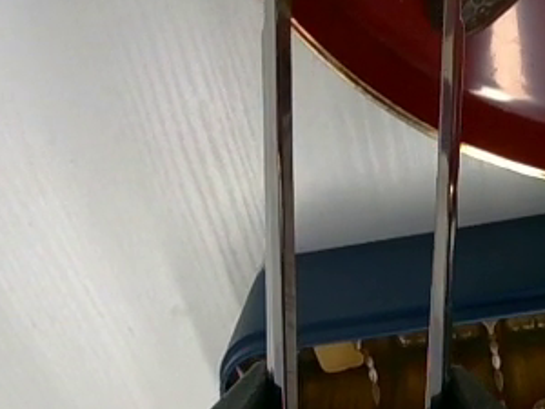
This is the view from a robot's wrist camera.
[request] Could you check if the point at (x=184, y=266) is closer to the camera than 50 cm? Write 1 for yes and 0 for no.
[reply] 1
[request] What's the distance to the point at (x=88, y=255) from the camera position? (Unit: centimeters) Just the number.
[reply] 29.1
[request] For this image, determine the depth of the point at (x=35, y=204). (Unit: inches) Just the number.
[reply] 11.2
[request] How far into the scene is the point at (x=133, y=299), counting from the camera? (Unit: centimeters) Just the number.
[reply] 29.6
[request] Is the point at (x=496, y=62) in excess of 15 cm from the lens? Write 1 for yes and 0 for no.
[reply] 1
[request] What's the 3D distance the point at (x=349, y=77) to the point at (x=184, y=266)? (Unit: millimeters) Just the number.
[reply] 109
